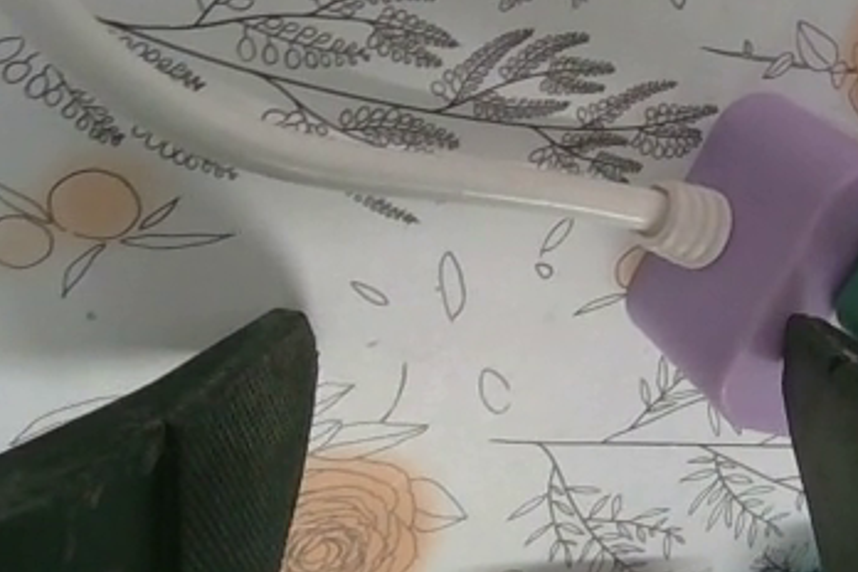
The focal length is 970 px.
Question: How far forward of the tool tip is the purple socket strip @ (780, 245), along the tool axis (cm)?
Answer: 1.0 centimeters.

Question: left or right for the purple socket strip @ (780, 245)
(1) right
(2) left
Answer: 1

